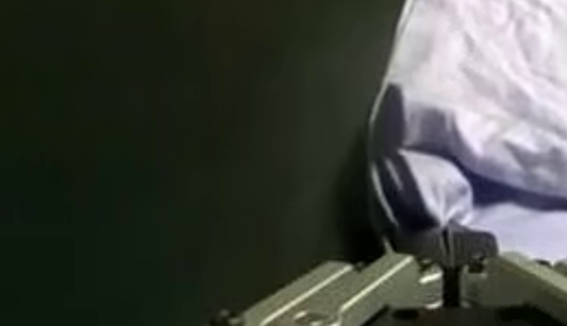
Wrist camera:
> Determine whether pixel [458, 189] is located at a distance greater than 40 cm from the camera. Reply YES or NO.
NO
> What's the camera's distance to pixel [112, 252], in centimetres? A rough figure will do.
24 cm
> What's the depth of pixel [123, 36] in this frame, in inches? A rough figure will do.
13 in
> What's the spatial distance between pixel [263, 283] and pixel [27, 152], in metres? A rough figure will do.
0.11 m
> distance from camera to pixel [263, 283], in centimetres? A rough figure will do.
23 cm
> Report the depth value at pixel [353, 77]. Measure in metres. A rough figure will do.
0.32 m
